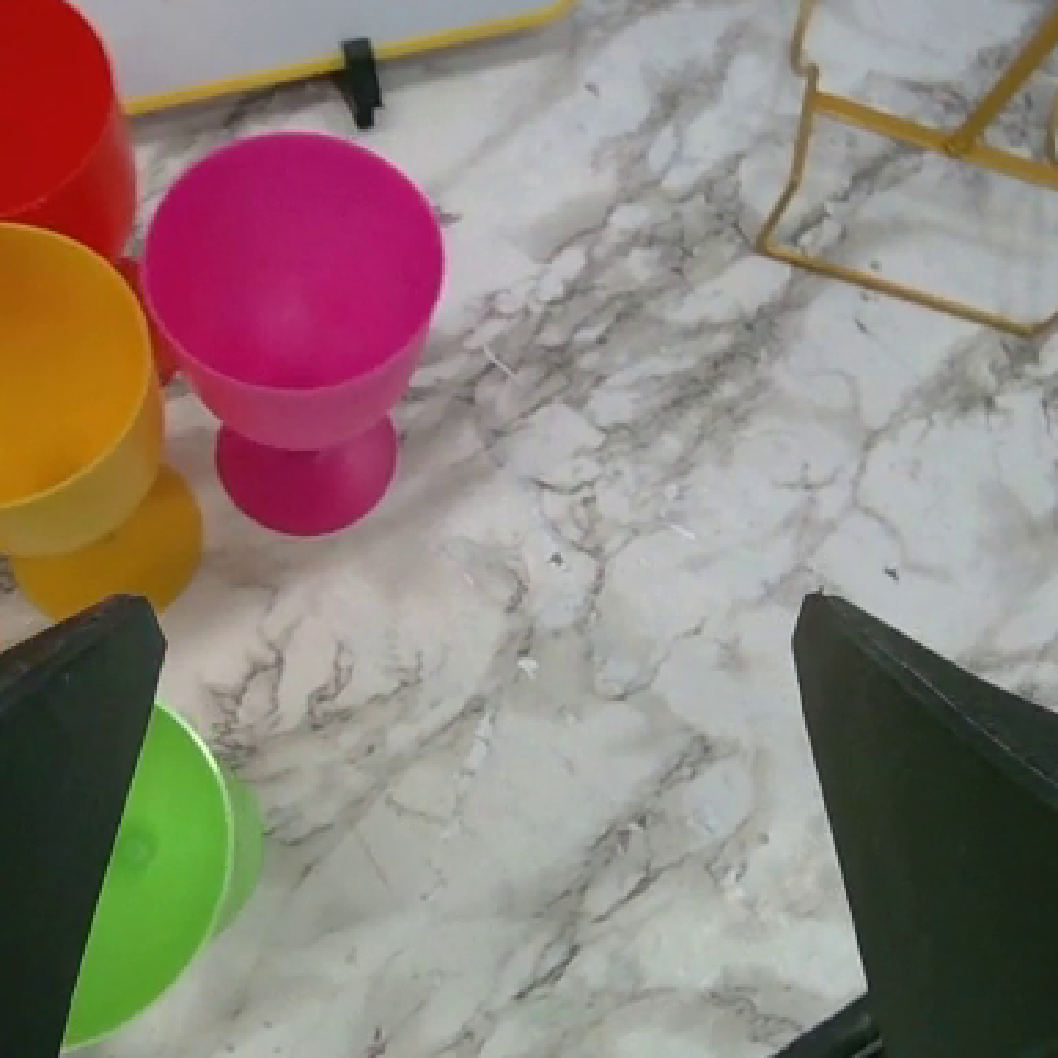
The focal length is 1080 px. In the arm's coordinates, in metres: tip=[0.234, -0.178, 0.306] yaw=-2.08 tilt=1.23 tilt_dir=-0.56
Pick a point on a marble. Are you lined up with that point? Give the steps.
Marble: pixel (550, 902)
Where the gripper would land if lowered vertically: (390, 790)
Gap right in the picture ~ 0.064 m
Gap up in the picture ~ -0.041 m
Picture right, in the arm's axes = (cos(yaw), sin(yaw)) = (cos(-2.08), sin(-2.08)) = (-0.487, -0.873)
Picture up, in the arm's axes = (-sin(yaw), cos(yaw)) = (0.873, -0.487)
Move = gap right * picture right + gap up * picture up = 0.064 * (-0.487, -0.873) + (-0.041) * (0.873, -0.487) = (-0.067, -0.036) m
Goal = tip + move = (0.234, -0.178) + (-0.067, -0.036) = (0.167, -0.214) m
Distance to move = sqrt((-0.067)**2 + (-0.036)**2) = 0.076 m
Lined up (within 0.02 m)? 0.076 >= 0.02, so no
